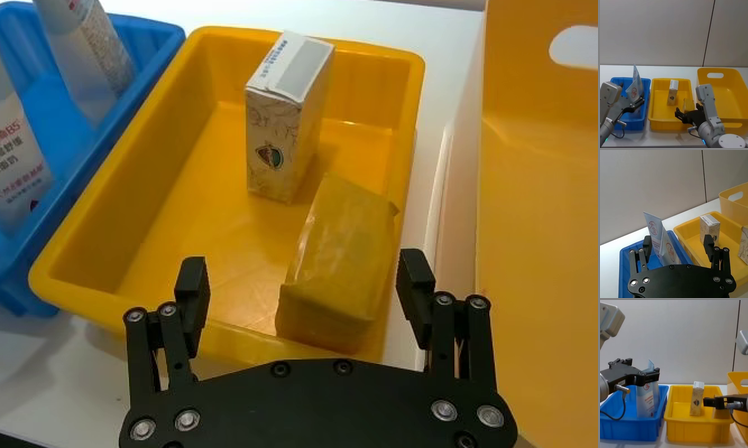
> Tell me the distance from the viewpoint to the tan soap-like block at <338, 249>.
The tan soap-like block at <338, 249> sits about 18 cm away.
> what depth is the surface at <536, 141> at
Estimated at 36 cm.
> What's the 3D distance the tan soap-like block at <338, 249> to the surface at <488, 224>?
Approximately 18 cm.
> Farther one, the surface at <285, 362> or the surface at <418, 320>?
The surface at <418, 320>, it's more distant.
